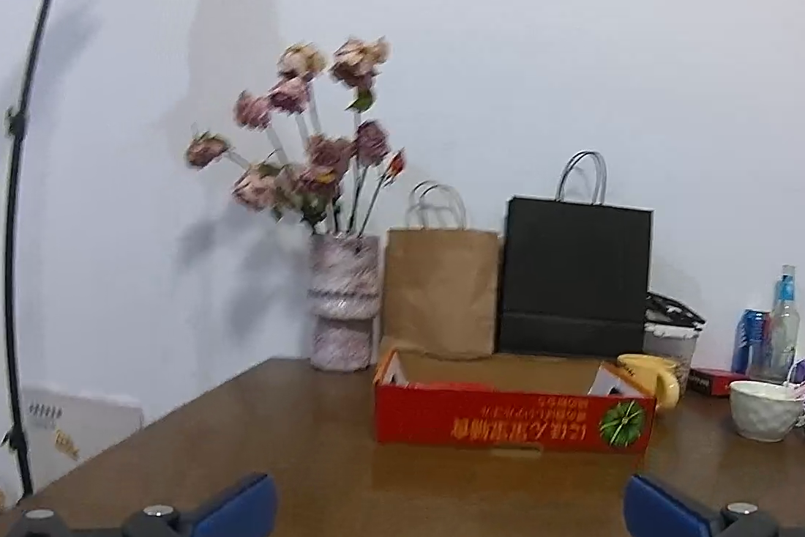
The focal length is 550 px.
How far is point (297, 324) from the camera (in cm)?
106.4
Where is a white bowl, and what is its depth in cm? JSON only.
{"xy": [765, 410], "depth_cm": 65.9}
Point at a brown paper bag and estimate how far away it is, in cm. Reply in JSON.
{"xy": [440, 272], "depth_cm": 97.4}
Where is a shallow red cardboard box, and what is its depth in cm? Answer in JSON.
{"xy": [497, 401], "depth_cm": 60.3}
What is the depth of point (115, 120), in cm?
101.1
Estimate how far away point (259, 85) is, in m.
0.992
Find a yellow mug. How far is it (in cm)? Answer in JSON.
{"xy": [664, 380], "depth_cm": 77.1}
